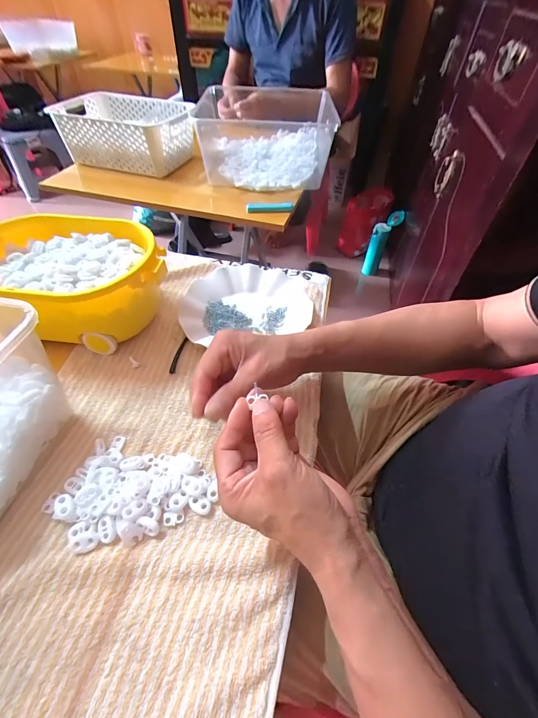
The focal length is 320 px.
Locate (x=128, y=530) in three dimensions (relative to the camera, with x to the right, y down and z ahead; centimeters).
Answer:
(-12.2, 14.9, 27.9)

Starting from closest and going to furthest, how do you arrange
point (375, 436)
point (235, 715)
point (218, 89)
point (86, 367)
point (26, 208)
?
1. point (235, 715)
2. point (86, 367)
3. point (375, 436)
4. point (218, 89)
5. point (26, 208)

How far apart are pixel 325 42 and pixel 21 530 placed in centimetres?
148.2

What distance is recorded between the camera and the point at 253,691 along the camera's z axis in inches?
8.90

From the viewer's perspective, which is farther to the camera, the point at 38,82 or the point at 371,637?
the point at 38,82

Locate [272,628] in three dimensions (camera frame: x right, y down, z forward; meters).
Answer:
(0.002, 0.207, 0.247)

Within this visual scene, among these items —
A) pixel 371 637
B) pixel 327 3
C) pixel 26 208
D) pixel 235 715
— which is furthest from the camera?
pixel 26 208

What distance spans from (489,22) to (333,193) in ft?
3.439

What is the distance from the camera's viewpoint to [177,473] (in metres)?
0.315

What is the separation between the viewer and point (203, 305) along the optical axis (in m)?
0.471

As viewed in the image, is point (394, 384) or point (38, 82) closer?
point (394, 384)

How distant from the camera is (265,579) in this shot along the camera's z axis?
0.267 metres

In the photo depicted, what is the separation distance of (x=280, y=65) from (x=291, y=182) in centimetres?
72.2

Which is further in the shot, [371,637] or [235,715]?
[235,715]

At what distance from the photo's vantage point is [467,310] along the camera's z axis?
1.194 ft

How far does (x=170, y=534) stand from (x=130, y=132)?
0.811 m

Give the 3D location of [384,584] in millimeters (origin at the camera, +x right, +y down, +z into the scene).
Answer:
(78, 152, 216)

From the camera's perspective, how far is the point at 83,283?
37.8cm

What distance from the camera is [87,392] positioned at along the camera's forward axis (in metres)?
0.380

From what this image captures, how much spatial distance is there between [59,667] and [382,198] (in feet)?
5.536

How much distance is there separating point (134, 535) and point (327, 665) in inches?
7.82

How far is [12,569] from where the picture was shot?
0.268 metres

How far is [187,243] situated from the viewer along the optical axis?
4.013 feet
